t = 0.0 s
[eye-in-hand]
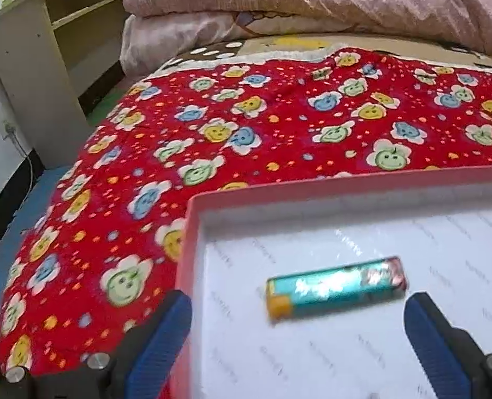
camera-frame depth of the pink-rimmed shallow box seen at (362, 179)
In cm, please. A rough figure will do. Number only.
19

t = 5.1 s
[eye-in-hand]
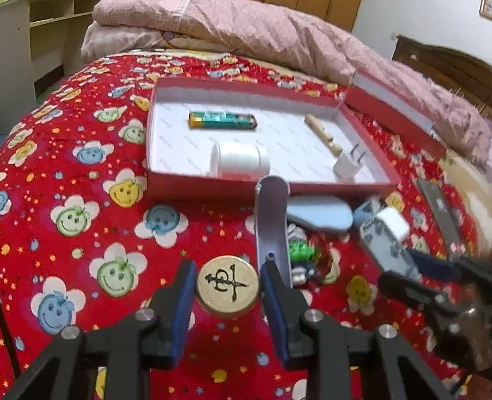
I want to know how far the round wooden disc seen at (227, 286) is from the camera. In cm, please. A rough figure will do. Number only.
11

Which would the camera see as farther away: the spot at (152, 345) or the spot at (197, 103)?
spot at (197, 103)

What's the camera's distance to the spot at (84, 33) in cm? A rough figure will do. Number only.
136

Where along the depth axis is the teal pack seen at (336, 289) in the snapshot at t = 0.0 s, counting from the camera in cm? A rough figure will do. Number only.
16

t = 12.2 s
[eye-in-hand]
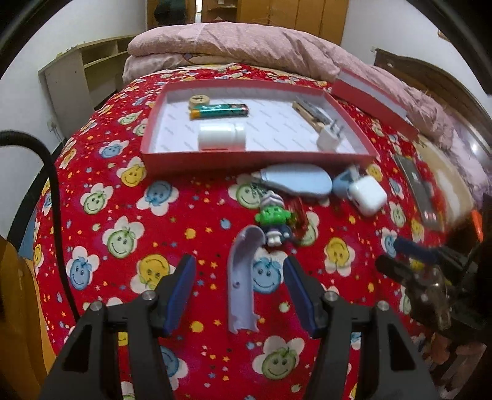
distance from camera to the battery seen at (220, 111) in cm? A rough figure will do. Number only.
23

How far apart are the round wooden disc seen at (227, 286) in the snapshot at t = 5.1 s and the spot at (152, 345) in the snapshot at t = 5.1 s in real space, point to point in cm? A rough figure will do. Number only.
5

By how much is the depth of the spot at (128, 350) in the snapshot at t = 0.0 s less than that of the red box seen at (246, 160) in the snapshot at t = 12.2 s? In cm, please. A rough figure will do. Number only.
9

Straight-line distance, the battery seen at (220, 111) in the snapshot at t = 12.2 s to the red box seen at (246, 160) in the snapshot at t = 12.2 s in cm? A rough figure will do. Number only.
11

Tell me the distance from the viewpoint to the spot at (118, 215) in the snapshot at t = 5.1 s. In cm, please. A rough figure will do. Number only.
18

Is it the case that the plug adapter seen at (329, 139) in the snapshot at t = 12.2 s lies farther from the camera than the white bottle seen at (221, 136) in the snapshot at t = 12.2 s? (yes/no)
yes

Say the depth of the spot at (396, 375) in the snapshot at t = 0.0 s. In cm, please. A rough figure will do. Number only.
14

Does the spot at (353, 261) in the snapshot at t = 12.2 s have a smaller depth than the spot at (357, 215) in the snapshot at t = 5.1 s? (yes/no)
yes

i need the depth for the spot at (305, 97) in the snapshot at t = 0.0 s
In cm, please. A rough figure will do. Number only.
34

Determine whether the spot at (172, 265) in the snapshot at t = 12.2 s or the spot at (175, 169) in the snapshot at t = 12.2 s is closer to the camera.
spot at (172, 265) in the snapshot at t = 12.2 s

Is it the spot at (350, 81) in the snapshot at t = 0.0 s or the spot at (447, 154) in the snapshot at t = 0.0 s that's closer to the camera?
spot at (447, 154) in the snapshot at t = 0.0 s

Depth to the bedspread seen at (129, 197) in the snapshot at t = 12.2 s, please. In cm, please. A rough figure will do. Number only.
16

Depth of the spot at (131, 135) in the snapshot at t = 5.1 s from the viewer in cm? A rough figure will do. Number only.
23

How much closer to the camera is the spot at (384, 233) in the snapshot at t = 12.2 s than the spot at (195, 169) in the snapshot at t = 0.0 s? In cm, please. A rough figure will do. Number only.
10

